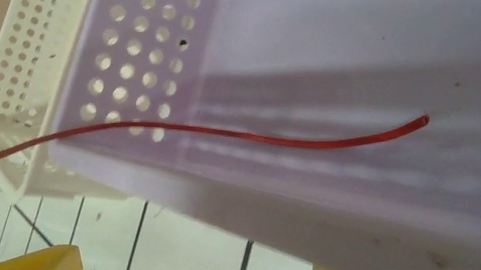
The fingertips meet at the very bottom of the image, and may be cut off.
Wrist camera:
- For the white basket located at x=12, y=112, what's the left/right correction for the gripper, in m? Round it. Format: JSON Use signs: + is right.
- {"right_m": -0.21}
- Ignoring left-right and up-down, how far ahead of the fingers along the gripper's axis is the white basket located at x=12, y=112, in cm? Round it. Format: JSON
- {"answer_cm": 35}
